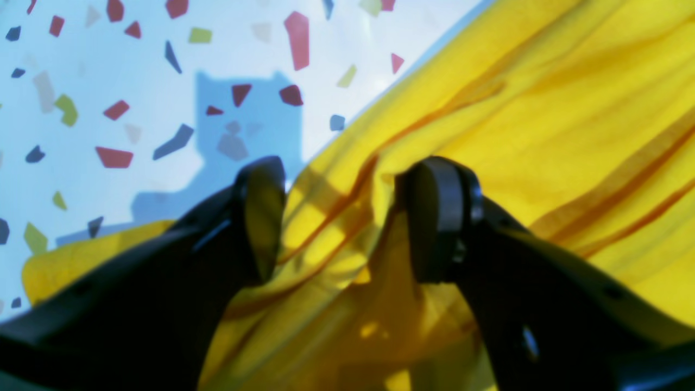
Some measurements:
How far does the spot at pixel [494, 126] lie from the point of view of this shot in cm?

10.7 centimeters

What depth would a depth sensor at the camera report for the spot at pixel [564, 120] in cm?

10.5 centimeters

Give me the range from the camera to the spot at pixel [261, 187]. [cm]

9.5 centimeters

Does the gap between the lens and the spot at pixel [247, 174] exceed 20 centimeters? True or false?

false

